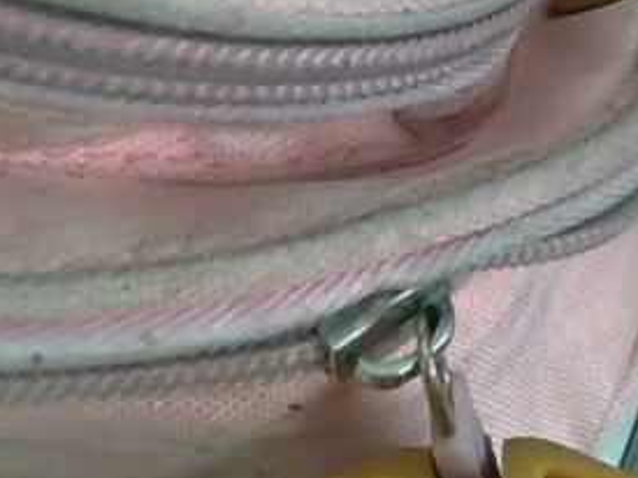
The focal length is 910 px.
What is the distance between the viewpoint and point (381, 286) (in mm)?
93

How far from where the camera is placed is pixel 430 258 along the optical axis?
0.093m

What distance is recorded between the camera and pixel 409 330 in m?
0.094

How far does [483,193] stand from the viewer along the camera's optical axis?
9.5 centimetres

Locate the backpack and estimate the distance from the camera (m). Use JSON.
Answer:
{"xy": [80, 138], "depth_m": 0.100}

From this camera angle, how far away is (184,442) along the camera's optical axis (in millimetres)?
98

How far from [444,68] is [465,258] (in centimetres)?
2.3

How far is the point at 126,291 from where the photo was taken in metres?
0.090

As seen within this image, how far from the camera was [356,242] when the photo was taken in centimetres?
9.2

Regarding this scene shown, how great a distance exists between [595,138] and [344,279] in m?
0.033

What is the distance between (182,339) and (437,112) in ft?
0.128

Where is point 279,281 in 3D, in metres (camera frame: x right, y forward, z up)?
(-0.004, 0.091, -0.004)

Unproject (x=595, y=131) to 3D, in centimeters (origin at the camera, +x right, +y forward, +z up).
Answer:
(3.2, 10.0, 1.2)

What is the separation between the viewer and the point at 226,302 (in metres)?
0.091

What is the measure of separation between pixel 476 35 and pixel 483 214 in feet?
0.072
